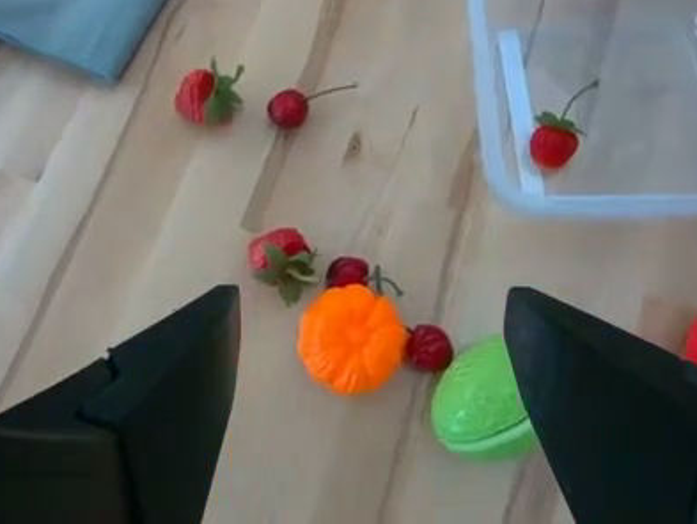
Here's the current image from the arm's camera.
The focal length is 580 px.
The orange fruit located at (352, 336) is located seventeen centimetres from the end effector's fingertips.
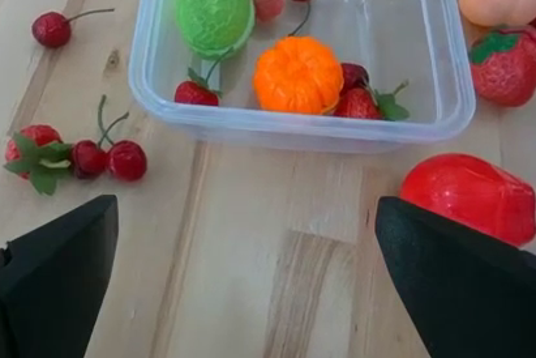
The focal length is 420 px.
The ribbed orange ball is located fourteen centimetres from the end effector's fingertips.
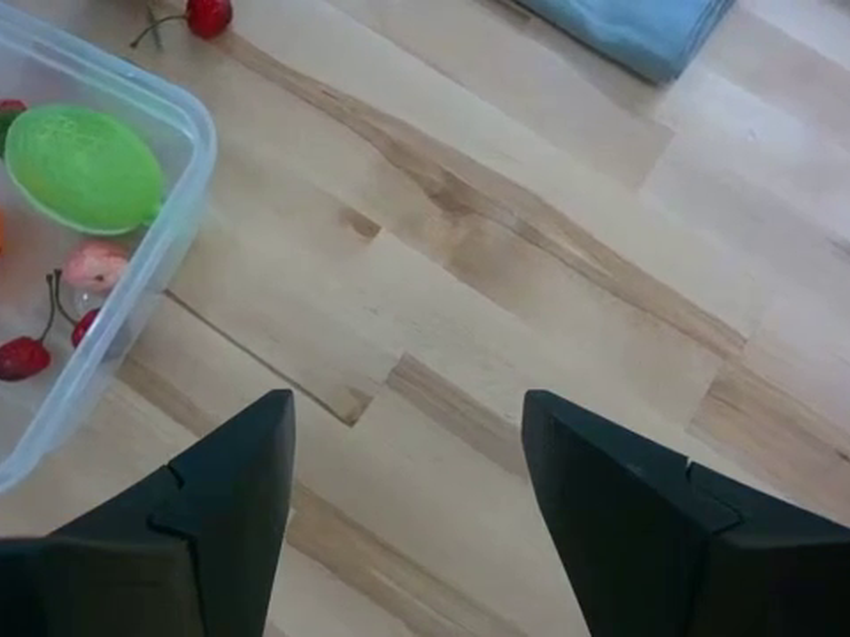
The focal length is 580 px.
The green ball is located nineteen centimetres from the end effector's fingertips.
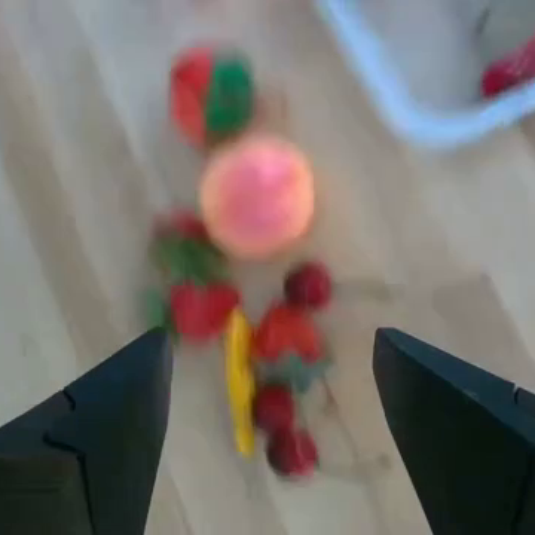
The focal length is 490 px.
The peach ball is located eleven centimetres from the end effector's fingertips.
